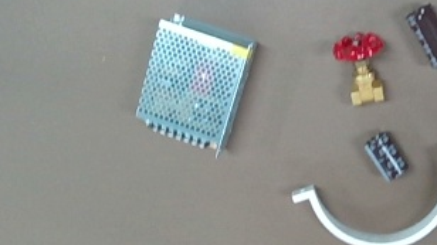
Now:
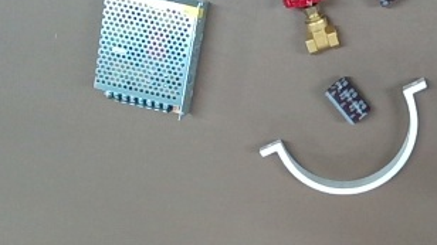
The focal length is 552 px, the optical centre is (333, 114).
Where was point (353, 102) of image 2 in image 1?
[392, 159]
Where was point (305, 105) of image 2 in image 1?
[343, 155]
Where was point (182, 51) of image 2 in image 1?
[227, 90]
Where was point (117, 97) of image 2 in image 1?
[156, 127]
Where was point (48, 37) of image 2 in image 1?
[97, 60]
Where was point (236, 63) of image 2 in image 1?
[278, 105]
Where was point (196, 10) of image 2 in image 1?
[245, 51]
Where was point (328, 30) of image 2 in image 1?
[375, 84]
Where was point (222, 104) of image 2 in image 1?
[259, 144]
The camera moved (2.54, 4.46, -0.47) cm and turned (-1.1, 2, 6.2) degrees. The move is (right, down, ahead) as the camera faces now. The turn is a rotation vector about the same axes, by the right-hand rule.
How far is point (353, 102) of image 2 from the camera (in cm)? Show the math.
Same point in image 1: (392, 159)
Lens distortion: small
Corrected for the turn = (392, 159) rotated by (1.1, -2, -6.2) degrees = (376, 143)
Disparity in y = 143 - 102 = 41 px
Pixels from centre = 143 - 114 = 29 px
Depth = (focal length * move down - pixels from centre * move ahead) / disparity = (552 * 4.46 - 29 * (-0.47)) / 41 = (2461.92 - (-13.63)) / 41 = 2475.55 / 41 = 60.4 cm
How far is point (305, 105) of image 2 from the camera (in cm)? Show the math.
Same point in image 1: (343, 155)
Lens distortion: small
Corrected for the turn = (343, 155) rotated by (1.1, -2, -6.2) degrees = (328, 144)
Disparity in y = 144 - 105 = 39 px
Pixels from centre = 144 - 114 = 30 px
Depth = (focal length * move down - pixels from centre * move ahead) / disparity = (552 * 4.46 - 30 * (-0.47)) / 39 = (2461.92 - (-14.1)) / 39 = 2476.02 / 39 = 63.5 cm
